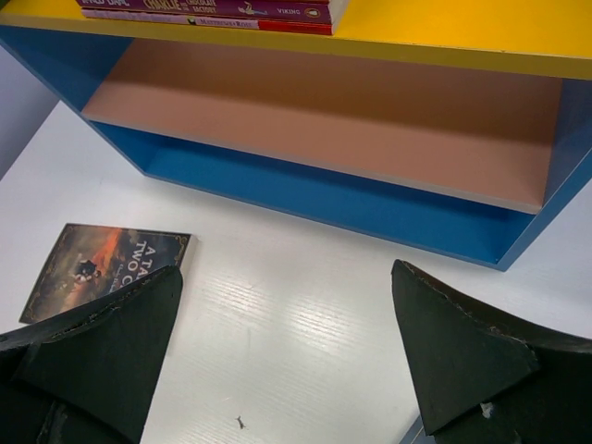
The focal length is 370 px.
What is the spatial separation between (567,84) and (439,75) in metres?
0.099

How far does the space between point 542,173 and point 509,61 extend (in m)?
0.137

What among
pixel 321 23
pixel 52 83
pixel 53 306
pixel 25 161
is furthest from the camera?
pixel 25 161

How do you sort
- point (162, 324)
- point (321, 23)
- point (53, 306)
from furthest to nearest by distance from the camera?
point (53, 306) > point (321, 23) > point (162, 324)

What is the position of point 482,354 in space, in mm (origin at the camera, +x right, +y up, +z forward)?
(38, -27, 74)

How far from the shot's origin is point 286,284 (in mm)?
433

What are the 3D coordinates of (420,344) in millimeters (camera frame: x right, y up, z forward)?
(38, -37, 113)

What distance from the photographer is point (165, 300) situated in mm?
131

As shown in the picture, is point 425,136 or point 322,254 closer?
point 425,136

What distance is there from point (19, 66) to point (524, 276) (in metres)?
0.843

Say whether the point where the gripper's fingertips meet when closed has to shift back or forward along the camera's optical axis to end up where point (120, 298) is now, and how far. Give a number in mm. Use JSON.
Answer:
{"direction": "back", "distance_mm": 45}

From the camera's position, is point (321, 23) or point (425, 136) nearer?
point (321, 23)

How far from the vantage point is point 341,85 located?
0.354 metres

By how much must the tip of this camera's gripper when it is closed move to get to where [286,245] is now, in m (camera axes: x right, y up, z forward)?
(-0.009, -0.007, 0.306)

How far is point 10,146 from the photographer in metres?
0.655

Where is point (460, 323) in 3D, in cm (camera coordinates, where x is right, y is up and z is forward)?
(3.8, -2.3, 8.4)

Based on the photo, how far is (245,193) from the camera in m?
0.489

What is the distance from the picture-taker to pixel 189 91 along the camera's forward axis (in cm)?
40.2

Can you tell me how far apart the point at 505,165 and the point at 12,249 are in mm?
660

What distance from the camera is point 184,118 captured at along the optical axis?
15.18 inches

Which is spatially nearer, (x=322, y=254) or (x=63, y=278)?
(x=322, y=254)

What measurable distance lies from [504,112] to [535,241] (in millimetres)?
165

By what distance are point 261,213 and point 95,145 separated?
33.9cm

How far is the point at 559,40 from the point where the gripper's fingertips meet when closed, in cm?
16.4

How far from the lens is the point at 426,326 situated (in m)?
0.107

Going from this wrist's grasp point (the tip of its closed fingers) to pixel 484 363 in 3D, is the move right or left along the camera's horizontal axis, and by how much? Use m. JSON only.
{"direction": "right", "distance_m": 0.043}

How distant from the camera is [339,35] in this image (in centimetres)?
20.0
